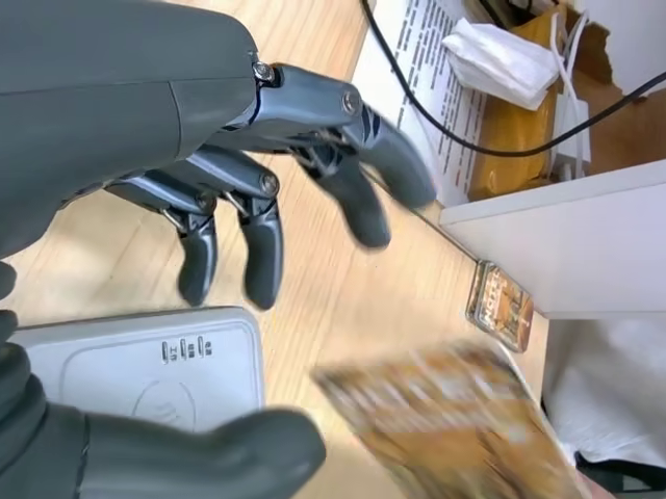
**Question:** At what distance from the camera does the surface at 141,369 appear? Answer in a sentence.
**Answer:** The camera is separated from the surface at 141,369 by 17 cm.

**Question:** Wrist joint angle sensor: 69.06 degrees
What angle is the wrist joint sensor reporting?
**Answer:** 69.06 degrees

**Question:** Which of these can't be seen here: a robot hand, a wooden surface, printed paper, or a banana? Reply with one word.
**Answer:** Banana

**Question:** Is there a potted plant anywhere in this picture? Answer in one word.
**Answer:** No

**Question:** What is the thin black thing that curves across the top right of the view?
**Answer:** A cable

